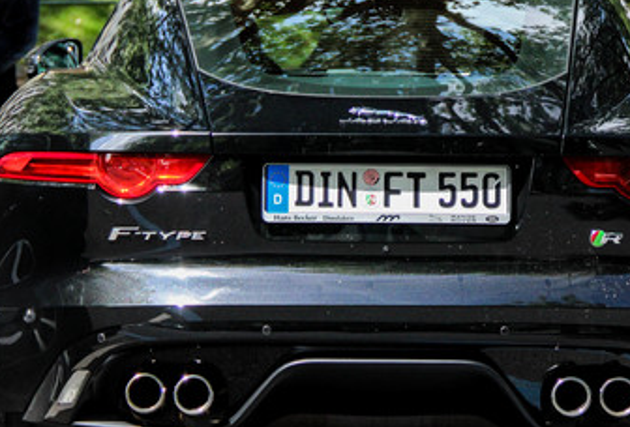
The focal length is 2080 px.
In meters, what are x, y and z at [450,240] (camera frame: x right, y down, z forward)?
(0.32, 0.06, 4.85)

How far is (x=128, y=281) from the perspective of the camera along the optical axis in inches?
191

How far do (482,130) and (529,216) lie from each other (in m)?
0.23

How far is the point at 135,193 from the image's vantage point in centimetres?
488

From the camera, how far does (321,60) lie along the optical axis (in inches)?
206

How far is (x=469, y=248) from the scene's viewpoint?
485 cm

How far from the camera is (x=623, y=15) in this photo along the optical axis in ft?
18.4

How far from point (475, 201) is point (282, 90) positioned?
544 millimetres

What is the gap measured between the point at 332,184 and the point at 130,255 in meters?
0.50

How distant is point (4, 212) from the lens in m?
5.01

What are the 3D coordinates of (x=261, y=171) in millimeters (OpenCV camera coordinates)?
(-125, -99, 4877)

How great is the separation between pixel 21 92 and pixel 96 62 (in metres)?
0.26

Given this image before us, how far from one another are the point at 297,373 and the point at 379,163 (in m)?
0.53

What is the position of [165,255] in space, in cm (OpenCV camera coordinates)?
(-35, 10, 486)

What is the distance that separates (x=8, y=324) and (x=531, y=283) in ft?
4.12

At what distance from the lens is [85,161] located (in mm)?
4938

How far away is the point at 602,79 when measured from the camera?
5.16m

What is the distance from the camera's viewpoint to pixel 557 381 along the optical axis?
488cm
